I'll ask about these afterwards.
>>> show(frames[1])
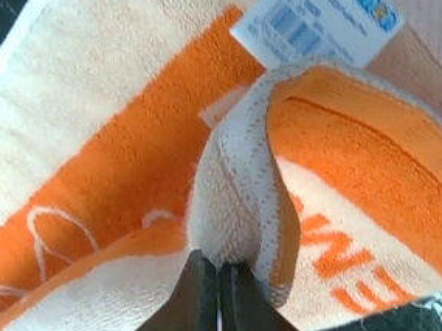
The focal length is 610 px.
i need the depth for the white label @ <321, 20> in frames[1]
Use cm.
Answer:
about 17.2 cm
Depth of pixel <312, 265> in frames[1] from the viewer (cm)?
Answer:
about 23.1 cm
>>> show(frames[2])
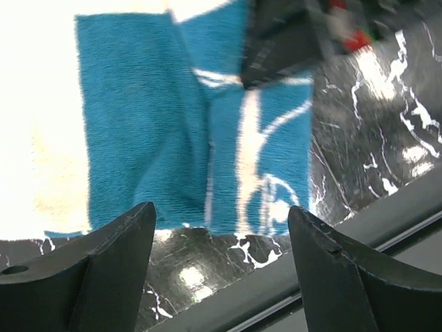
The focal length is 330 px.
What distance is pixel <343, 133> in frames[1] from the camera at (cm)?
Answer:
about 18.2 cm
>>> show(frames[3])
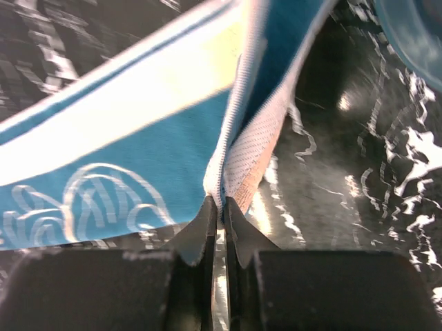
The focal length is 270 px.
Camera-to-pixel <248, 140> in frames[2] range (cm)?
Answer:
about 18.2 cm
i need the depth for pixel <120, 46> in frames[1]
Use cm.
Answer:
about 21.6 cm
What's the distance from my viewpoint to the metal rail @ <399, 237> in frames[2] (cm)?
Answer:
about 24.7 cm
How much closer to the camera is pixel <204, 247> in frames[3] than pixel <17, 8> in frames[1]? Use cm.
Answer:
14.6 cm
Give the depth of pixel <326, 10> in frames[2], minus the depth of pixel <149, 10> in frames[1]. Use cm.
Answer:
-8.2 cm
